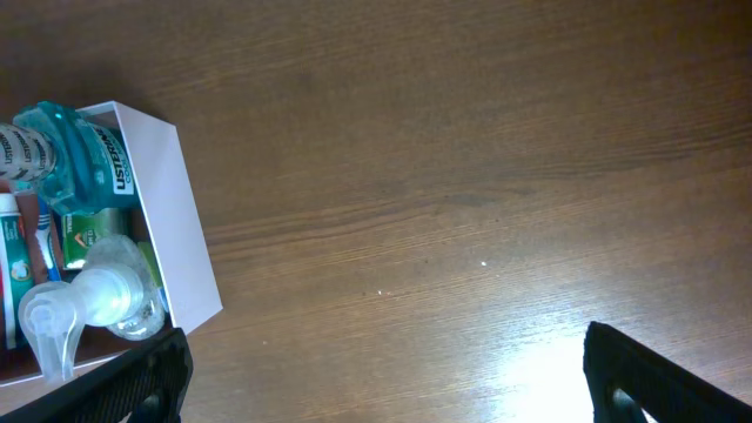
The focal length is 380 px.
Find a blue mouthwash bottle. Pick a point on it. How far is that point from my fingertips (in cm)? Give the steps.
Where the fingertips would meet: pixel (371, 350), depth ≈ 9.5 cm
Blue mouthwash bottle: pixel (64, 154), depth ≈ 24.5 cm
Forward = object depth − fingertip depth = 24.5 − 9.5 = 15.0 cm
Right of the fingertips ≈ -20.0 cm
Down from the fingertips ≈ -7.1 cm
Straight-line distance = √(forward² + right² + down²) = √(15.0² + (-20.0)² + (-7.1)²) = 26.0 cm
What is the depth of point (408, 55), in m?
0.383
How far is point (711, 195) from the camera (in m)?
0.389
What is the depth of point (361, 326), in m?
0.386
